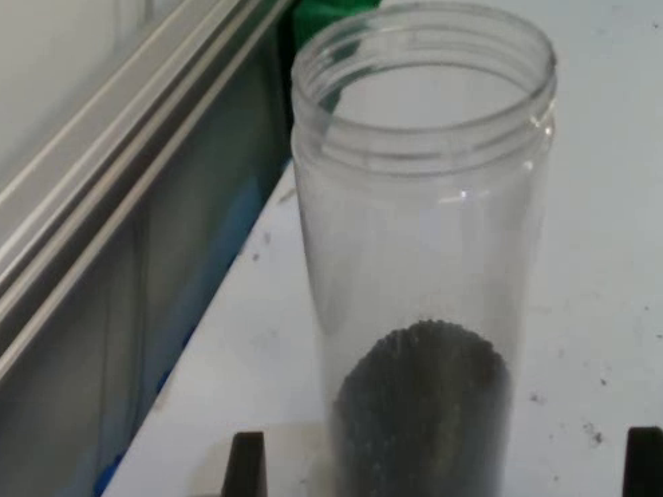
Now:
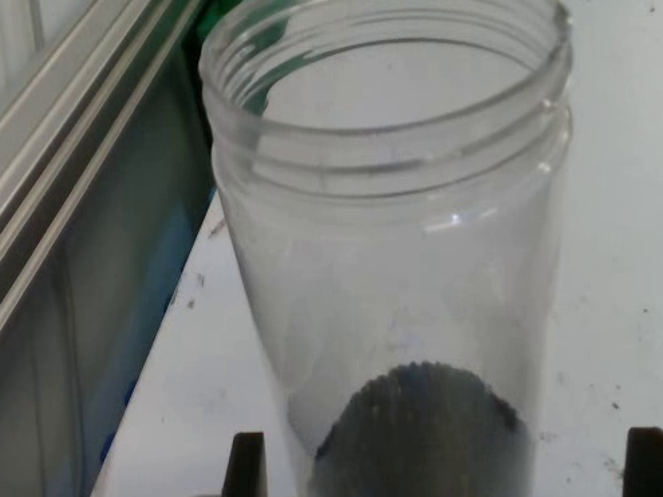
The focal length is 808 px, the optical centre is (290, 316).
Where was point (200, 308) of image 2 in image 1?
[263, 261]
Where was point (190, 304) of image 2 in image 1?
[255, 257]
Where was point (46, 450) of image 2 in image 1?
[109, 380]
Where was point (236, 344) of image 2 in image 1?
[289, 295]
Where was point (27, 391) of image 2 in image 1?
[99, 325]
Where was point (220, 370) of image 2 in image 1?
[273, 314]
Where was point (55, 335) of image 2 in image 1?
[129, 279]
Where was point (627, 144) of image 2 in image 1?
[662, 163]
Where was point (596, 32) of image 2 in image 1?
[655, 59]
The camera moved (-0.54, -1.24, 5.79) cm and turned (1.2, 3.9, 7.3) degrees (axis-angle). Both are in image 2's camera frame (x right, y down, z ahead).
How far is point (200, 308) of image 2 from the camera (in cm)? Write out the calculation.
In image 1: (263, 261)
Lens distortion: small
With the camera's turn undone = (263, 261) rotated by (-1.2, -3.9, -7.3) degrees = (202, 285)
Disparity in y = 285 - 308 = -23 px
Pixels from centre = 285 - 316 = -31 px
Depth = (focal length · move down - pixels from centre · move ahead) / disparity = (808 · (-1.24) - (-31) · 5.79) / (-23) = (-1001.92 - (-179.49)) / (-23) = -822.43 / (-23) = 35.8 cm
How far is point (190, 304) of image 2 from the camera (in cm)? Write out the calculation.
In image 1: (255, 257)
Lens distortion: small
With the camera's turn undone = (255, 257) rotated by (-1.2, -3.9, -7.3) degrees = (194, 282)
Disparity in y = 282 - 304 = -22 px
Pixels from centre = 282 - 316 = -34 px
Depth = (focal length · move down - pixels from centre · move ahead) / disparity = (808 · (-1.24) - (-34) · 5.79) / (-22) = (-1001.92 - (-196.86)) / (-22) = -805.06 / (-22) = 36.6 cm
